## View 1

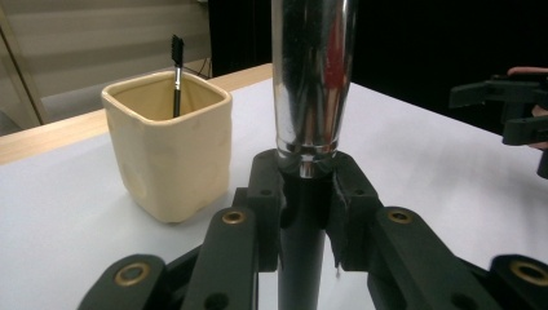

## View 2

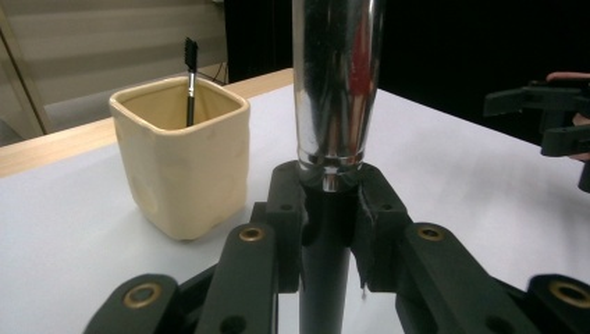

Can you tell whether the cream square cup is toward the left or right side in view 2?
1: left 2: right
1
